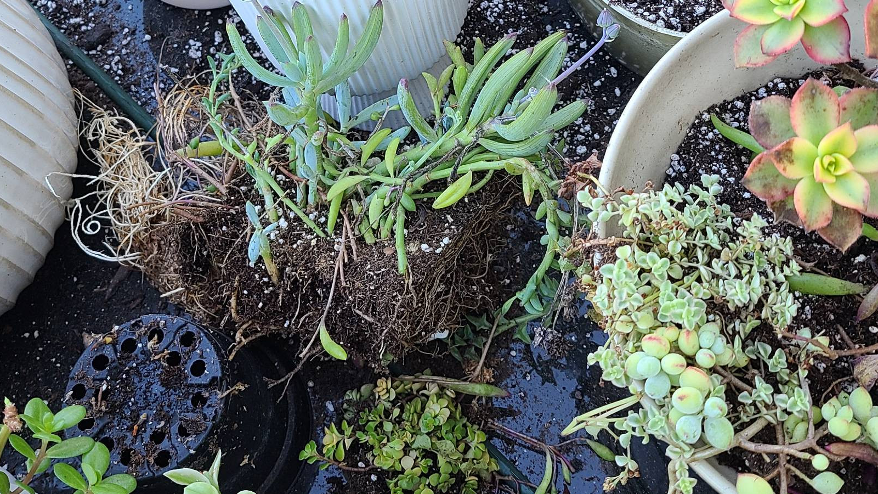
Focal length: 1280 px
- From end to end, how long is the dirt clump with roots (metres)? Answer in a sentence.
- Along its longest axis, the dirt clump with roots measures 0.217 metres.
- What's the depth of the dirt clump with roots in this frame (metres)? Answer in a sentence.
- The depth of the dirt clump with roots is 0.659 metres.
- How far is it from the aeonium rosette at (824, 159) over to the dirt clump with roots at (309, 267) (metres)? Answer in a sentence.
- The segment joining the aeonium rosette at (824, 159) and the dirt clump with roots at (309, 267) has a length of 0.279 metres.
